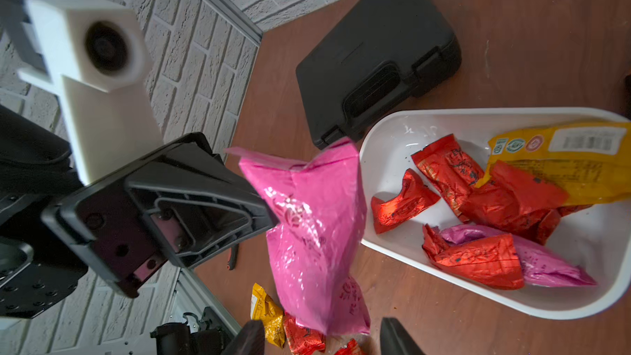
If I pad the canvas so the yellow bag at column 580, row 156 ends up centred, which side needs the extra padding, left or right?

Right

Measuring x from the photo's centre, increasing to the right, is the red tea bag at column 415, row 198's horizontal error negative or positive?

Positive

